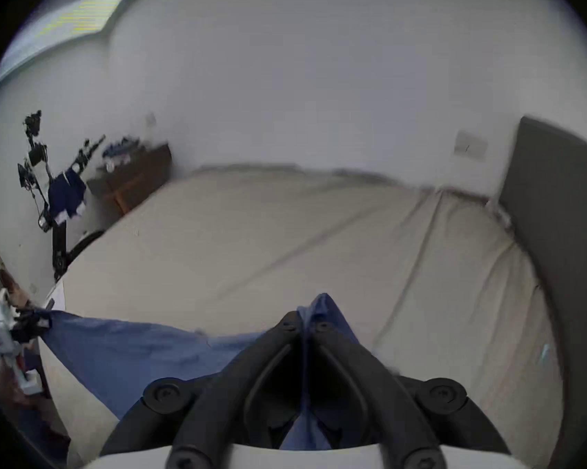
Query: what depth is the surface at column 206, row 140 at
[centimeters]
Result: ~116.4 centimeters.
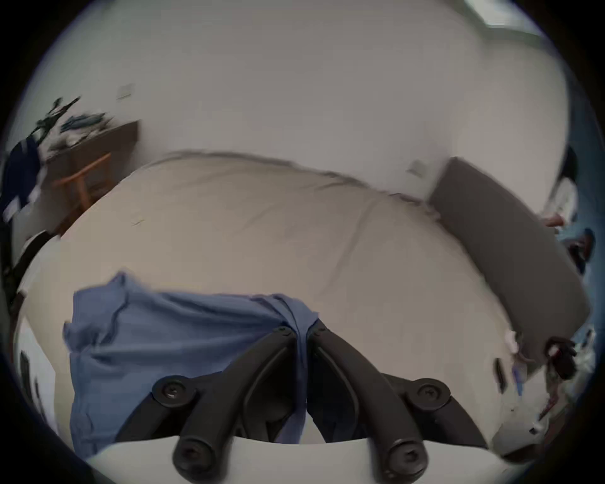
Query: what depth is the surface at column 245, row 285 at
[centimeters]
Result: ~36.0 centimeters.
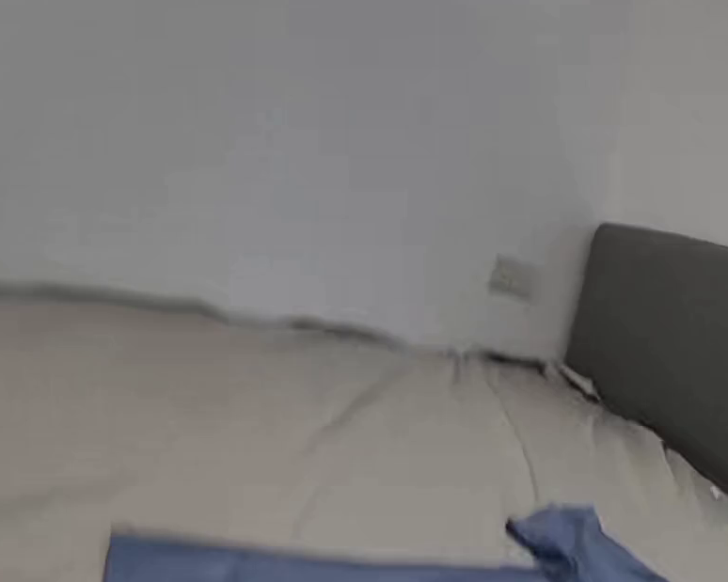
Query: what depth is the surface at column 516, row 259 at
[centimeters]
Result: ~165.9 centimeters.
